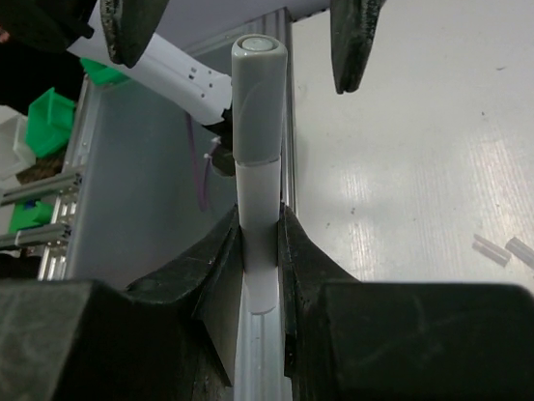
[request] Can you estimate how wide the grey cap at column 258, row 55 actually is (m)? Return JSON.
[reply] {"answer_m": 0.012}
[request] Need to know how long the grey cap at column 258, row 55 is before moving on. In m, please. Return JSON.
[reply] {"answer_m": 0.033}
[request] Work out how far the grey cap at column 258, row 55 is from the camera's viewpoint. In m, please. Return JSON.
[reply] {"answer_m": 0.081}
